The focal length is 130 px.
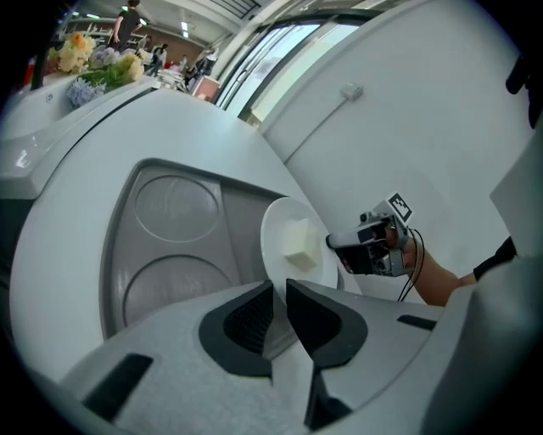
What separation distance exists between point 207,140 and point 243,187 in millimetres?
211

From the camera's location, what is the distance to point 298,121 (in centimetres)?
62.1

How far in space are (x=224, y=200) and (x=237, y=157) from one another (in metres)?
0.215

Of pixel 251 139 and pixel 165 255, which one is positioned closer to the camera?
pixel 165 255

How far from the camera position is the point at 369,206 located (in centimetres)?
46.6

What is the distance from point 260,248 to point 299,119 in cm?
75.4

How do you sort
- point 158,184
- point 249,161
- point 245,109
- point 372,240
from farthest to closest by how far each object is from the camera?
1. point 245,109
2. point 249,161
3. point 372,240
4. point 158,184

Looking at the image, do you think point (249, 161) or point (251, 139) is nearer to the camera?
point (249, 161)

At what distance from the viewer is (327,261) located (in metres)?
0.190

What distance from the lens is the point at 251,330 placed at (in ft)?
0.232

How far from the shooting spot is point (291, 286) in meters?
0.093

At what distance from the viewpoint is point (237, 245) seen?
0.153 m

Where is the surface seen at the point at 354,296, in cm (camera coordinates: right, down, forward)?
(5.0, 5.0, 6.5)

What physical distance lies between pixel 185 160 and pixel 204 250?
7.35 inches

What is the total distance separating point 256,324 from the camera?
7.6 centimetres

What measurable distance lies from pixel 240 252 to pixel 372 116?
2.413 ft

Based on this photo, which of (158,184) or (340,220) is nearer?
(158,184)

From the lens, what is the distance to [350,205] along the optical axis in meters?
0.515

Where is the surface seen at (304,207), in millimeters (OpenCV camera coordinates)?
(43, -13, 183)

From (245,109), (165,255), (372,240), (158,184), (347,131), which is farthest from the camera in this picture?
(245,109)

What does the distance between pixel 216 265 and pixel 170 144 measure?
0.255 meters

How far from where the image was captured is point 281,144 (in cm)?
69.8

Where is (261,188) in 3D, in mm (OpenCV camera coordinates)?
(-25, -55, 241)
